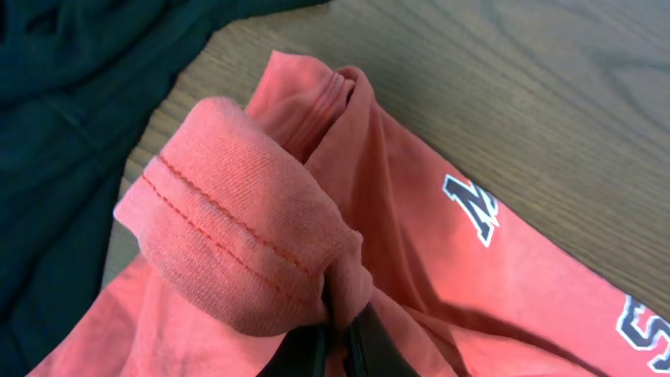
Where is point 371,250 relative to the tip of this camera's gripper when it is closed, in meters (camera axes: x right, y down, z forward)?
(0.020, 0.001, 0.096)

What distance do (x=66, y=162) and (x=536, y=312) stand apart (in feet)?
0.917

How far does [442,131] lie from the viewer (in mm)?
232

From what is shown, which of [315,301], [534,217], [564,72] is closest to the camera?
[315,301]

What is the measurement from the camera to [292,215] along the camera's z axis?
8.3cm

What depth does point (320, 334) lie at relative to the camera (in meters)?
0.070

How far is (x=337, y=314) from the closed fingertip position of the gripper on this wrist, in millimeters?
16

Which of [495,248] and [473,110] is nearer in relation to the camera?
[495,248]

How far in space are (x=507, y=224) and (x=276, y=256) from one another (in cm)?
18.1

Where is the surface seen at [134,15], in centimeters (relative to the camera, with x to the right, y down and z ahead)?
(-11.4, -9.8, 18.9)

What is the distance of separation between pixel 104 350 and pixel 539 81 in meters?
0.321

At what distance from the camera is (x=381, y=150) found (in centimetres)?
19.9

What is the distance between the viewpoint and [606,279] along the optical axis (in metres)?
0.234

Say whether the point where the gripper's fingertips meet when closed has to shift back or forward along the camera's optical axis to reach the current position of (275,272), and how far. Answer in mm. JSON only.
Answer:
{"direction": "back", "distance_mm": 17}

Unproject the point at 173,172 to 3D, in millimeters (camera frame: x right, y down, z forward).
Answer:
(-40, -4, 82)

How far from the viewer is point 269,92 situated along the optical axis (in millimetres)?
194

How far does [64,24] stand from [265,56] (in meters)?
0.107

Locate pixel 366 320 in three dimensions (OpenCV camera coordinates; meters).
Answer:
(0.007, 0.029, 0.076)

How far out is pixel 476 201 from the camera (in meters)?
0.207

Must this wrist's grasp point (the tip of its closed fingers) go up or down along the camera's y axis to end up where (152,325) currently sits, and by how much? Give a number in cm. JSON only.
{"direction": "down", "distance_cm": 3.1}

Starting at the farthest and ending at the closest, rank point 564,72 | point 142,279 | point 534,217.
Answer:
point 564,72 > point 534,217 > point 142,279

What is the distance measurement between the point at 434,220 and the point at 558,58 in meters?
0.179

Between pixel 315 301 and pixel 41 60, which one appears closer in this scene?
pixel 315 301

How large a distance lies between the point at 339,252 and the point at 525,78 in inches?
9.54

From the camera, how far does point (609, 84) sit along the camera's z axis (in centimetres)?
26.9

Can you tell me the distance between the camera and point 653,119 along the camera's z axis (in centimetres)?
27.0

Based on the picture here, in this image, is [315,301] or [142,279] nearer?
[315,301]
